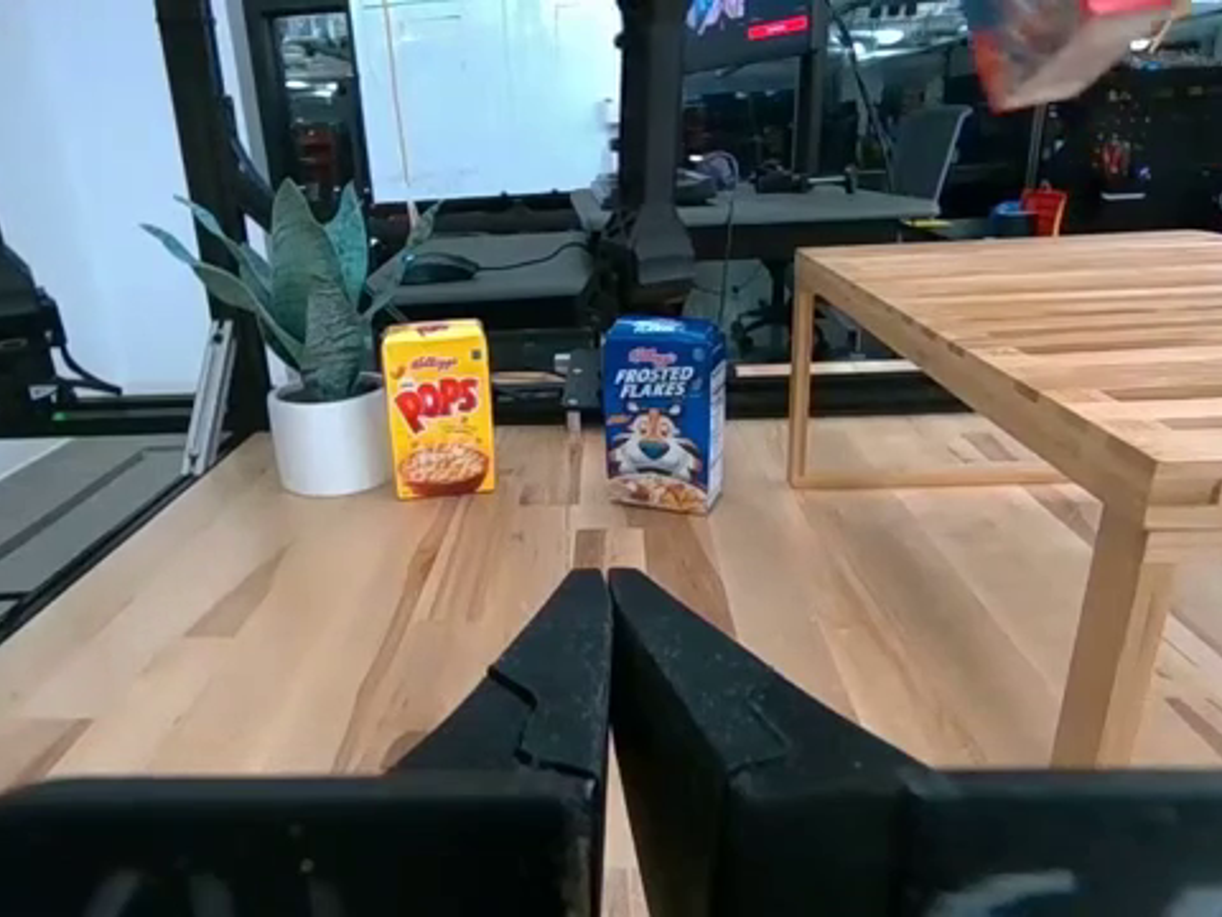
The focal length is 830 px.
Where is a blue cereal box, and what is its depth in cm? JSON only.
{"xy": [663, 352], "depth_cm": 54.3}
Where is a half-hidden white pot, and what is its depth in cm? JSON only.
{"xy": [329, 434], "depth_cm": 61.7}
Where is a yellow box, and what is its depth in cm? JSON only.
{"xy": [436, 360], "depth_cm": 58.4}
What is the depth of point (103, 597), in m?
0.50
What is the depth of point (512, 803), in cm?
3.5
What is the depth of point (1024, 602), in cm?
44.3
